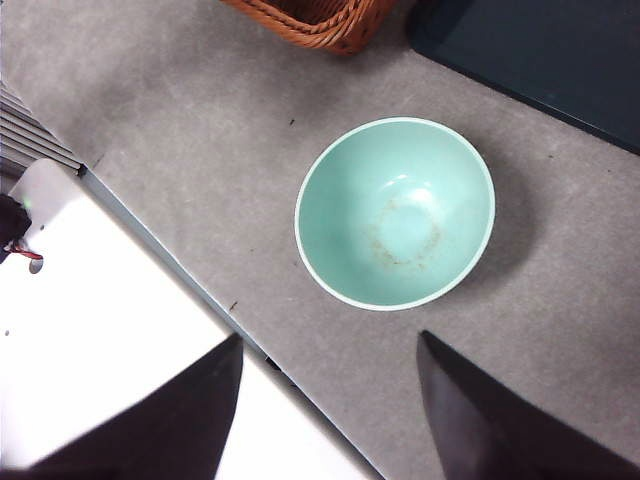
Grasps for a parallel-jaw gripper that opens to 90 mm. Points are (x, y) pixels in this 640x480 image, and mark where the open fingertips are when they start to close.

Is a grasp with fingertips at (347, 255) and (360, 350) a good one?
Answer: No

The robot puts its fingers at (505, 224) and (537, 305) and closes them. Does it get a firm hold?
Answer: No

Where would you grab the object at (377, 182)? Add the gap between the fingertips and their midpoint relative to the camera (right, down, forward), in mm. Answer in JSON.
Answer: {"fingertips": [[311, 286], [366, 246]], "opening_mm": 47, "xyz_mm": [7, 19, 303]}

